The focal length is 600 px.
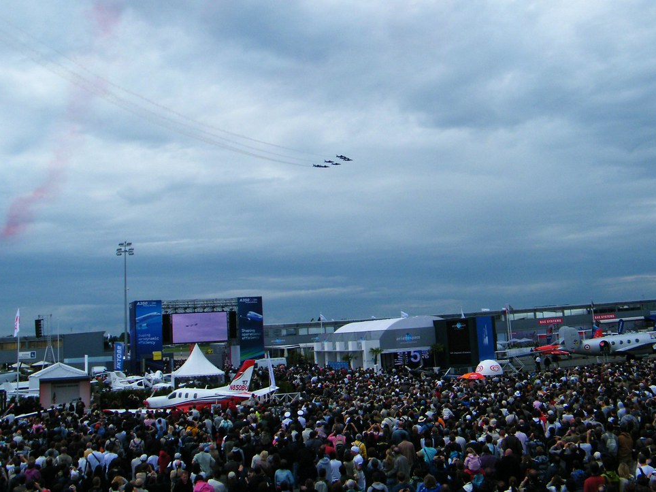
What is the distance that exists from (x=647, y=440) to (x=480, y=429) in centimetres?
356

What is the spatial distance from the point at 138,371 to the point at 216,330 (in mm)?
7254

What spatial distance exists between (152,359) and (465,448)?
43.4 metres

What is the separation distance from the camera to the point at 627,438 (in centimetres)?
1002

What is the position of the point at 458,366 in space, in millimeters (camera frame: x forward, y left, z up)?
(45810, -10097, -9300)

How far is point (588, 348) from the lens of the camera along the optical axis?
47208 millimetres

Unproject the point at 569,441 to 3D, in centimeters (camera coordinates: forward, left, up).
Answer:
(1067, -435, -353)

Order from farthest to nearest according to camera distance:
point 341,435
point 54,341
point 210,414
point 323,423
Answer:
point 54,341 > point 210,414 > point 323,423 > point 341,435

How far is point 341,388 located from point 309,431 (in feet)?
47.0

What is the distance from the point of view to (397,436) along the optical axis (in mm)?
11841

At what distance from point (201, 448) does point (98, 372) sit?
174ft

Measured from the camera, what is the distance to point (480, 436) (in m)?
11.8

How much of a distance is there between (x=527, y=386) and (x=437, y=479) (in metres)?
14.2

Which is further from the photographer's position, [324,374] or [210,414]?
[324,374]

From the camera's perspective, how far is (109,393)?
33.9 metres

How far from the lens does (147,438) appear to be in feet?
44.2

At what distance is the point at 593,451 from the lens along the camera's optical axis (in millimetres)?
10510

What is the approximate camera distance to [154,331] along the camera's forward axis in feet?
164

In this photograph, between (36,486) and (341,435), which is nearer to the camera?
(36,486)

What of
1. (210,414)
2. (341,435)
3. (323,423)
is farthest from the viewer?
(210,414)

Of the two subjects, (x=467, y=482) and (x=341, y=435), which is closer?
(x=467, y=482)

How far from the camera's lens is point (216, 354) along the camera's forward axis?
68099 mm

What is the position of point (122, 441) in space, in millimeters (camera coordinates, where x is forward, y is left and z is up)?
(13872, 4768, -4547)
